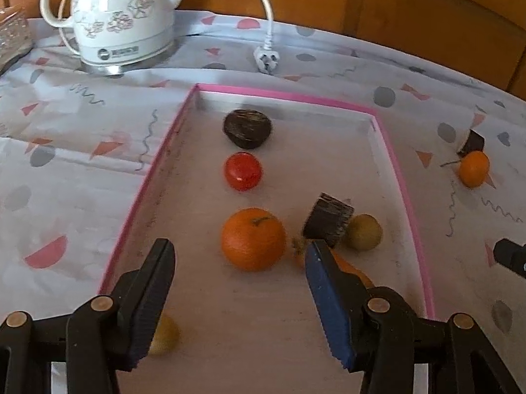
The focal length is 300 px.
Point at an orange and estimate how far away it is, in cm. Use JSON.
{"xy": [253, 236], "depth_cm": 16.6}
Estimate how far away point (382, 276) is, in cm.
18.2
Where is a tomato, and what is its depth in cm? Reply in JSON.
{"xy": [242, 167], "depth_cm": 22.0}
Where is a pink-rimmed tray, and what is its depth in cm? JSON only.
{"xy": [253, 382], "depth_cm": 13.4}
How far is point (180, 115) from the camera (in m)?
0.258
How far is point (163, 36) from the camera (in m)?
0.382
